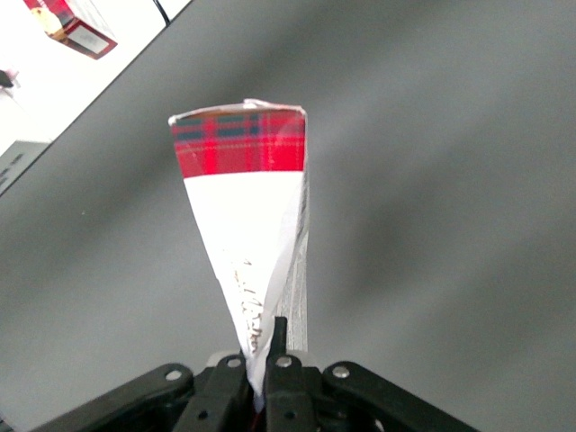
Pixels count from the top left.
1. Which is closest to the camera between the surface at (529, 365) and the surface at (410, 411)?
The surface at (410, 411).
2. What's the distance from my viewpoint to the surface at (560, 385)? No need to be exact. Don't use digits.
Forty-eight centimetres.
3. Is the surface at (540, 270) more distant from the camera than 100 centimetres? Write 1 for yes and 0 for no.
0
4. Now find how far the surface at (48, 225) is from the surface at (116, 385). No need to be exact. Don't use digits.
Twenty-five centimetres.
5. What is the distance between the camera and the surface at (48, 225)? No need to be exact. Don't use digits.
Forty-eight centimetres.
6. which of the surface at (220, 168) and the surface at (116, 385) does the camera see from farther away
The surface at (116, 385).
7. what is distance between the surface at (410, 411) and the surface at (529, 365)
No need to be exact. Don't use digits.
Fifty-one centimetres.
